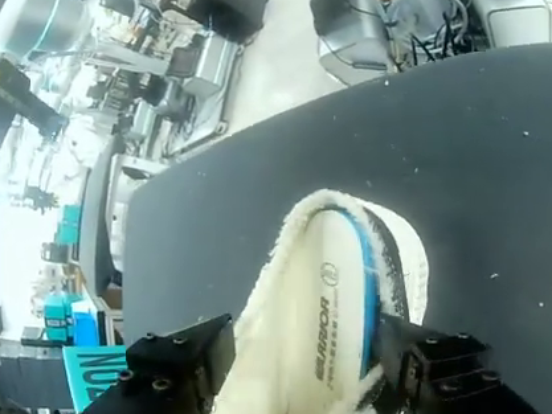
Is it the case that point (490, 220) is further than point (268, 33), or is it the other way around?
point (268, 33)

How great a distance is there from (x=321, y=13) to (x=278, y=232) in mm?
871

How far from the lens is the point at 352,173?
0.575 ft

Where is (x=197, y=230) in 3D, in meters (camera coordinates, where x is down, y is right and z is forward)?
(0.024, -0.082, 0.286)

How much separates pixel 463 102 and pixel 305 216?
117mm

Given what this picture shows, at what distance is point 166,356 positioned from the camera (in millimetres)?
68

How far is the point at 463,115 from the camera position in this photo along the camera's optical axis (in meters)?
0.130

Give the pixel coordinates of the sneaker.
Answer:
(328, 331)

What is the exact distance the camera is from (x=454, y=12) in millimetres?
560

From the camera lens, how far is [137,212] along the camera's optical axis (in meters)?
0.435

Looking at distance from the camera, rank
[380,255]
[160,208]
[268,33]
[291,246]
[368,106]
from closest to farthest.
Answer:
[380,255]
[291,246]
[368,106]
[160,208]
[268,33]

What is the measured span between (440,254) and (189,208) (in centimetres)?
25.5

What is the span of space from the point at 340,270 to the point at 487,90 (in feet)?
0.448

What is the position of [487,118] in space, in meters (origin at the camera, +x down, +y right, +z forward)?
(-0.052, 0.118, 0.119)

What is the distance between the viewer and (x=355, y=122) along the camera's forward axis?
18.0 centimetres

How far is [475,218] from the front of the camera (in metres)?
0.119

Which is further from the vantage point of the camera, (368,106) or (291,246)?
(368,106)

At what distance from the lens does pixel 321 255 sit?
0.127 metres
